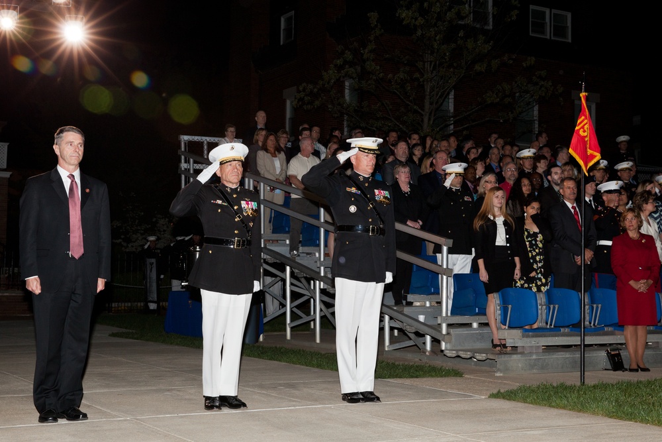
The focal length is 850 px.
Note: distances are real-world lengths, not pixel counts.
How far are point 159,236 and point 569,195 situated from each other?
2803 cm

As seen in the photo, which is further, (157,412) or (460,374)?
(460,374)

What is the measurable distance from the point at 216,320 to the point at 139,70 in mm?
30493

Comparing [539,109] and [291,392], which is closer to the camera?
[291,392]

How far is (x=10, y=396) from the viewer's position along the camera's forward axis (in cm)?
777

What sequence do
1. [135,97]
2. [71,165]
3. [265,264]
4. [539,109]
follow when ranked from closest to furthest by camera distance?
[71,165], [265,264], [539,109], [135,97]

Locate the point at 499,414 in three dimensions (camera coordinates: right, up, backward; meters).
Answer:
(1.43, -1.64, -7.19)

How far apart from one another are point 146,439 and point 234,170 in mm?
2500

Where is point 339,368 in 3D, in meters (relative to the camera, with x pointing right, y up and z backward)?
(0.08, -1.36, -7.82)

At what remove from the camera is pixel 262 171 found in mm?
14102

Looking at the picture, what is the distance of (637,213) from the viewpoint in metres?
10.9

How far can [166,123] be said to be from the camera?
3616 centimetres

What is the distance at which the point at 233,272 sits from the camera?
23.8ft

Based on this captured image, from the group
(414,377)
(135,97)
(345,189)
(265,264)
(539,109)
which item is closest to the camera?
(345,189)

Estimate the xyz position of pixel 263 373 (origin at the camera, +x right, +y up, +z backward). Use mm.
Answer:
(-758, -1717, -9578)

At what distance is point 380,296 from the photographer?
7.99 m

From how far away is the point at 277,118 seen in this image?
92.7ft

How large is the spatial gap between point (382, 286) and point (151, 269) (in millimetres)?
13618

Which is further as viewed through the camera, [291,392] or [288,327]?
[288,327]

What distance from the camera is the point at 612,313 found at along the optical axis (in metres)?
11.7

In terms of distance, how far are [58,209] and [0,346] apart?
6.81 meters

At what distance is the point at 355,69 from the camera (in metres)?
21.4

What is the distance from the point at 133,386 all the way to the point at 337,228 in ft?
8.57
